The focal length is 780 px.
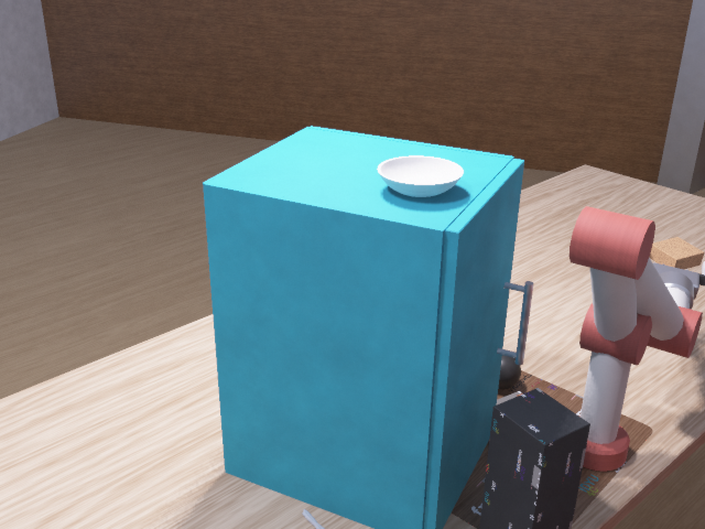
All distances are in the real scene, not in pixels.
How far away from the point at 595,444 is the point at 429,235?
474 millimetres

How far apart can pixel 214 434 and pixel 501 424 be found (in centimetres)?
45.0

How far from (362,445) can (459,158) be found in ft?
1.194

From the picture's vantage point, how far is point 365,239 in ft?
2.639

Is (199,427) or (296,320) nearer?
(296,320)

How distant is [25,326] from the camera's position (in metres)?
2.695

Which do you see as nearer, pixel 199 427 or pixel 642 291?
pixel 642 291

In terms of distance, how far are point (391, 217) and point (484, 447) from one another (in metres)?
0.458

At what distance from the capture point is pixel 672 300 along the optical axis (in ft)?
3.297

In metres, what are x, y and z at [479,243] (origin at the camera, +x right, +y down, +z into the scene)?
(0.135, -0.023, 0.841)

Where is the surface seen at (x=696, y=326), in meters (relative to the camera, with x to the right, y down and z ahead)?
(0.462, 0.084, 1.069)

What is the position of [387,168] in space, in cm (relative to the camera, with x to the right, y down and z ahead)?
(3.8, -10.7, 87.0)

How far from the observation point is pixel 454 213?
803mm

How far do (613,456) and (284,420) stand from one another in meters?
0.445

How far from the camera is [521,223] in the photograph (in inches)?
72.00

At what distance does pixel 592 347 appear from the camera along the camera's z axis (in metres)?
1.013

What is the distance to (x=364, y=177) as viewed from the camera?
2.930 feet

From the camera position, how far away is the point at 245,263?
0.889 meters

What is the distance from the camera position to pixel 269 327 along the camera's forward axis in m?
0.912

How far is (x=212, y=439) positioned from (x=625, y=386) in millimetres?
569
